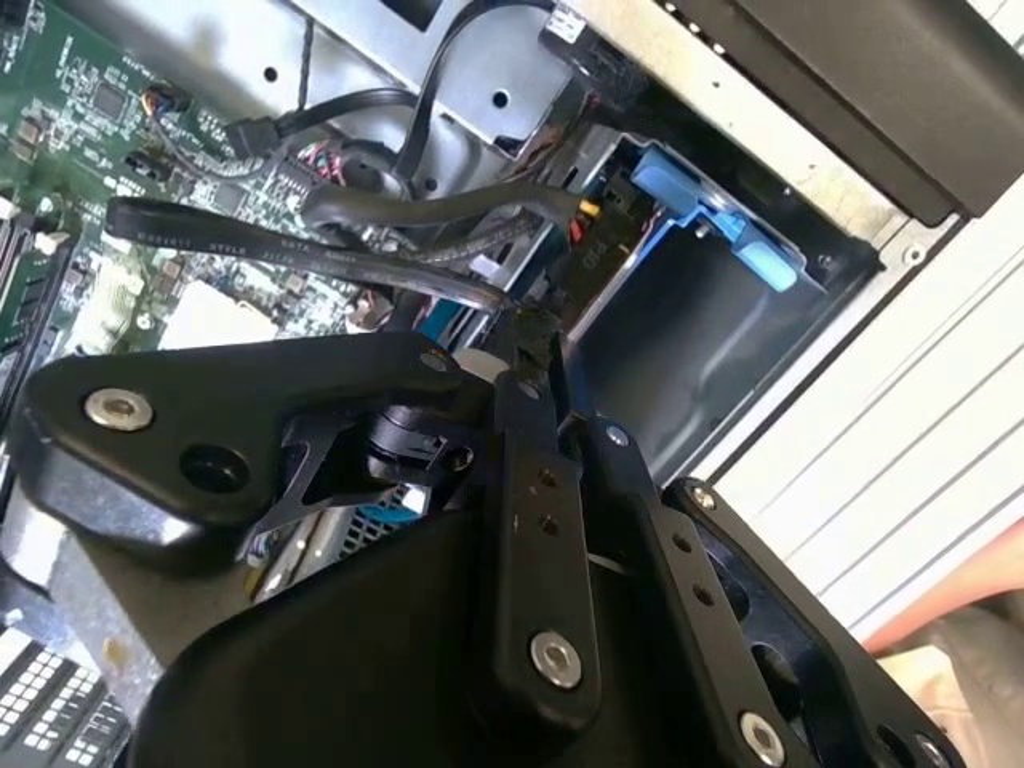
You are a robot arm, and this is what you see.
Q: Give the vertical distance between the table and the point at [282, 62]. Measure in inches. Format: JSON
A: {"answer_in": 0.0}
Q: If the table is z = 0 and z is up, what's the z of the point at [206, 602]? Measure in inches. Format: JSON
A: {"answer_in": 10.1}
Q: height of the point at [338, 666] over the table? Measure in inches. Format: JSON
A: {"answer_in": 10.3}
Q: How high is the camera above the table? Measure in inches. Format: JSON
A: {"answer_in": 12.0}
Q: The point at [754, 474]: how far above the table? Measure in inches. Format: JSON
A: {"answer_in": 0.0}
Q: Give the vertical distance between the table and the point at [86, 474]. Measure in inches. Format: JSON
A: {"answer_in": 10.0}
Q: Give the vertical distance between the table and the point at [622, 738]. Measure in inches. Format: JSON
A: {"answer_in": 10.3}
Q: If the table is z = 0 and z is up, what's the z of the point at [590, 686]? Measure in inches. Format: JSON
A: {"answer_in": 10.3}
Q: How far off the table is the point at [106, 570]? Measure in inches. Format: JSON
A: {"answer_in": 10.1}
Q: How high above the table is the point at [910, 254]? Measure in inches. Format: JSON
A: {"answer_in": 6.4}
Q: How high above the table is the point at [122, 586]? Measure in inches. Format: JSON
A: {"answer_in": 10.2}
